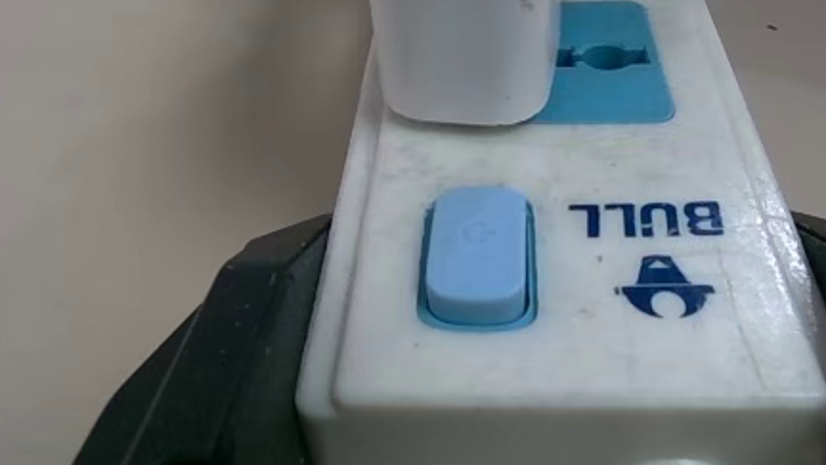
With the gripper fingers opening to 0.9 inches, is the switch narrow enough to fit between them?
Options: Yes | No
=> Yes
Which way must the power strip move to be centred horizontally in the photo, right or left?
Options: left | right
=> left
